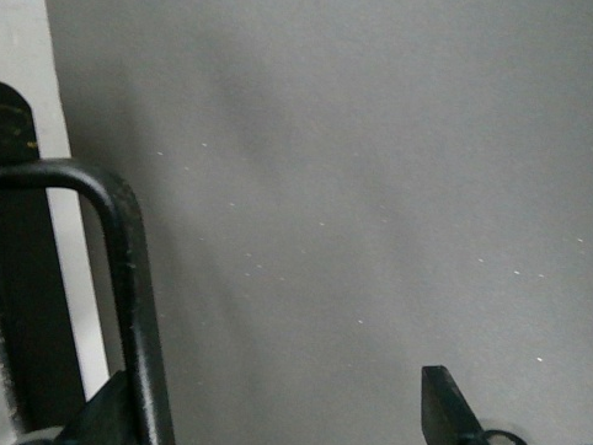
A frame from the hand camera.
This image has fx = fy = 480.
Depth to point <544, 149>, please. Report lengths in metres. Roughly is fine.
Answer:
0.27
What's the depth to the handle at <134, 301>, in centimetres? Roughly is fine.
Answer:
13
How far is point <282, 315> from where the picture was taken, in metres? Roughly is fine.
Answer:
0.30
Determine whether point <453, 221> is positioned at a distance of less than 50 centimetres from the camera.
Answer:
Yes.
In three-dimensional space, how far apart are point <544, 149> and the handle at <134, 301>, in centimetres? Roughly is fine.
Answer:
24
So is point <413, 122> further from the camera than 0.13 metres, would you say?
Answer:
Yes.
